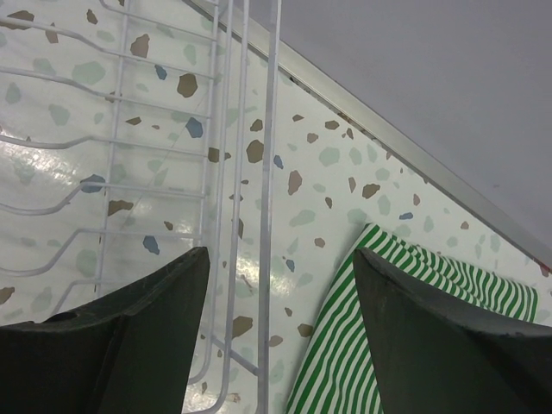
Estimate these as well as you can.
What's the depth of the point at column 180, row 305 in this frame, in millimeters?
109 mm
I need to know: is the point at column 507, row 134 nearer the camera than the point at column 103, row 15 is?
no
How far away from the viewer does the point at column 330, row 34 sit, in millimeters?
268 mm
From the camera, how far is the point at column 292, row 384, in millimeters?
277 mm
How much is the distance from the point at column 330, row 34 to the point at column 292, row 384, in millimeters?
285 mm
